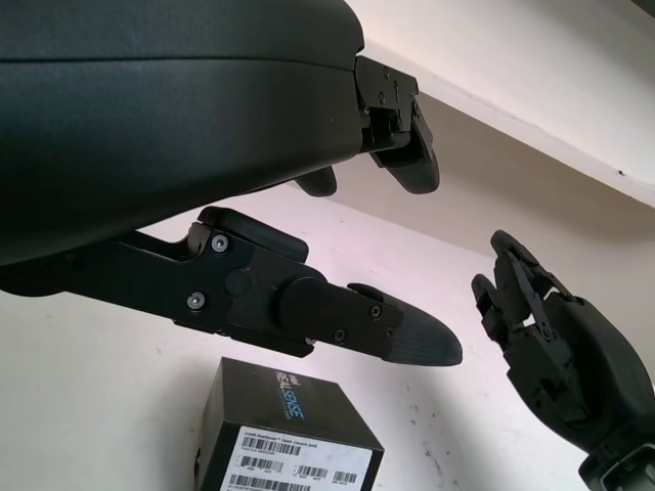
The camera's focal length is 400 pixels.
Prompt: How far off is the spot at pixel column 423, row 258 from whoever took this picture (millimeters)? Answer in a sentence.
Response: The z-distance from the camera to the spot at pixel column 423, row 258 is 709 millimeters.

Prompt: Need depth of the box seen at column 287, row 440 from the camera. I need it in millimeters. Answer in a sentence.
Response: The box seen at column 287, row 440 appears at a camera distance of 197 millimeters.

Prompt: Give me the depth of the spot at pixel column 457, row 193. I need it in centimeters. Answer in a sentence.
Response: Measured from the camera, the spot at pixel column 457, row 193 is 79.6 centimeters away.

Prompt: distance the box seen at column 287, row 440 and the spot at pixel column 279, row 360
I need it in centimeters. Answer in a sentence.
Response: The estimated distance from the spot at pixel column 279, row 360 to the box seen at column 287, row 440 is 15.5 centimeters.

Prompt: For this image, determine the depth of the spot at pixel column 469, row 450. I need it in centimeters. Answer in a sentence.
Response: The spot at pixel column 469, row 450 sits 35.1 centimeters from the camera.

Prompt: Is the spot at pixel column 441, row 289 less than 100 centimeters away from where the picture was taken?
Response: yes

